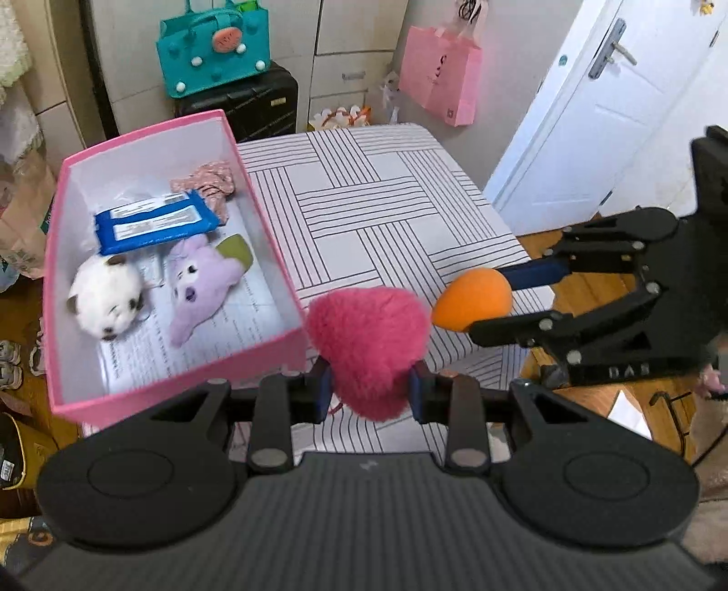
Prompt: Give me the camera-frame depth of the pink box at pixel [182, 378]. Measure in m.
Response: ~0.189 m

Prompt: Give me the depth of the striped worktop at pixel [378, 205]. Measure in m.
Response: ~0.451 m

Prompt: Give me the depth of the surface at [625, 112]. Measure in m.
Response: ~0.858 m

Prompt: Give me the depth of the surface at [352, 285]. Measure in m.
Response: ~0.377 m

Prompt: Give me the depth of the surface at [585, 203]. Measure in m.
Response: ~1.398 m

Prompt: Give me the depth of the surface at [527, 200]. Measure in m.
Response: ~1.185 m

